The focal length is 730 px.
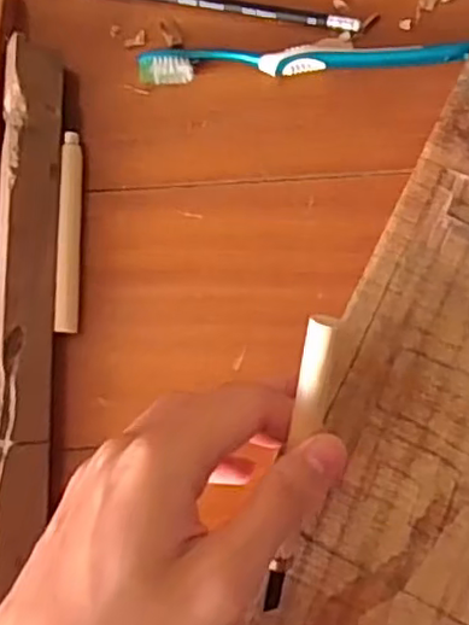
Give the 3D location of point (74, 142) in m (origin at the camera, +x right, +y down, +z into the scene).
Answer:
(-0.084, -0.092, 0.396)

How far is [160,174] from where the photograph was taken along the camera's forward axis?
394mm

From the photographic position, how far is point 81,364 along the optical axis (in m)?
0.383

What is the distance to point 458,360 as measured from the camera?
0.319 meters

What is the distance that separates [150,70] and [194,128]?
0.039m

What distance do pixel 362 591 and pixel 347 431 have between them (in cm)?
6.5

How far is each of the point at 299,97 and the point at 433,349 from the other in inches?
6.41

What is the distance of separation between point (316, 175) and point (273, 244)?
45 mm

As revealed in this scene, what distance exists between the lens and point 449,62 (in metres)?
0.376

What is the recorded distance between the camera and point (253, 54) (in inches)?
15.42

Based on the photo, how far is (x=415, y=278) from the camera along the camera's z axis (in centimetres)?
32.8

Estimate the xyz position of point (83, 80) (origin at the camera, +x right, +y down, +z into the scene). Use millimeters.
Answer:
(-82, -130, 407)

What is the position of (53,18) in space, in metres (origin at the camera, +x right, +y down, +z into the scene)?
(-0.101, -0.167, 0.415)

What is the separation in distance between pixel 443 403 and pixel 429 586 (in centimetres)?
7.6

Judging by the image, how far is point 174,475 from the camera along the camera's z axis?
0.248 meters

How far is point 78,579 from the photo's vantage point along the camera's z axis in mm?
235

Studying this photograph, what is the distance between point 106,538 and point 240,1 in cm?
29.9

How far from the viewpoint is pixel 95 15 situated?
1.353 feet
